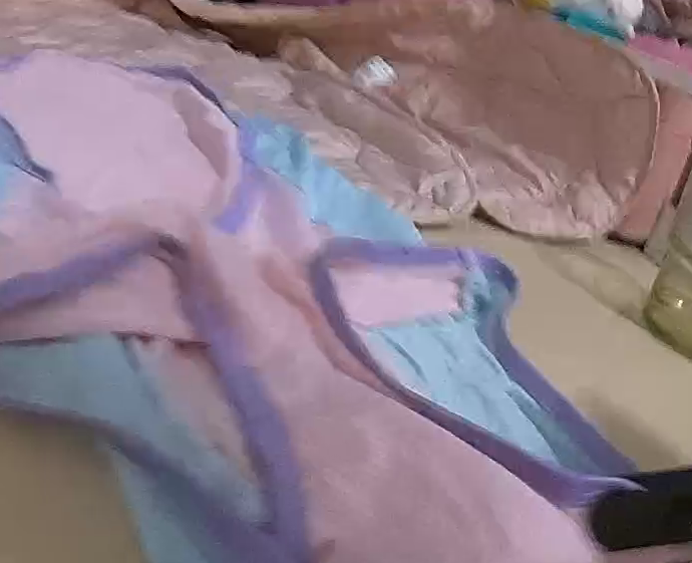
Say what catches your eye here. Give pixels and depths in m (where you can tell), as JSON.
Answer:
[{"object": "quilted peach-pink jacket", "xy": [488, 91], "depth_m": 0.601}, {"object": "small white tag", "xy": [373, 73]}]

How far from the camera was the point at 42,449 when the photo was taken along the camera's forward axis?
0.710 feet

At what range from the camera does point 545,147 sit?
0.57 meters

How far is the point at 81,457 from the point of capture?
217 millimetres

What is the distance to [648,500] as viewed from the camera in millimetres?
217

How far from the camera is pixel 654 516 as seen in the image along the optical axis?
215 millimetres
